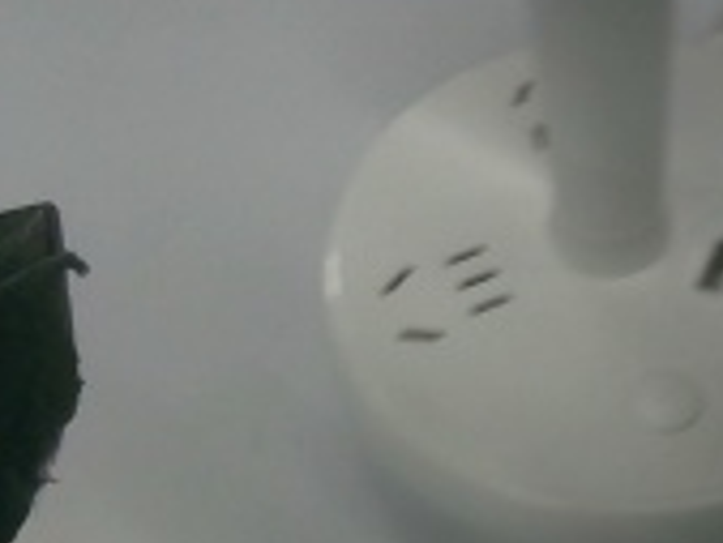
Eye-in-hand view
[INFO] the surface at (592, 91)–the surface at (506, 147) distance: 57 millimeters
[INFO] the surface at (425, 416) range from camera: 167 millimeters
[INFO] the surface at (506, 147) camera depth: 198 millimeters
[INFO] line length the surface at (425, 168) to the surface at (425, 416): 58 millimeters
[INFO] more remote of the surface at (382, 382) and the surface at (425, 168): The surface at (425, 168)
